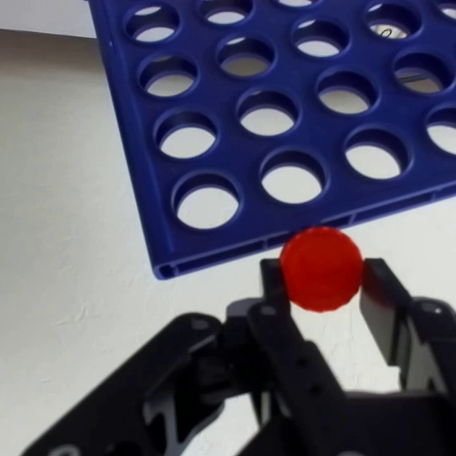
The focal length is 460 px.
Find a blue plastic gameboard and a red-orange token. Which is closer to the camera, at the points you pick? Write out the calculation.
Blue plastic gameboard: at (400, 51), depth: about 20.2 cm
Red-orange token: at (322, 258), depth: about 15.8 cm
Depths: 15.8 < 20.2
Answer: red-orange token
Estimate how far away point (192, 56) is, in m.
0.199
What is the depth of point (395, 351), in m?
0.138
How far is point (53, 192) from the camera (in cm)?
33.6
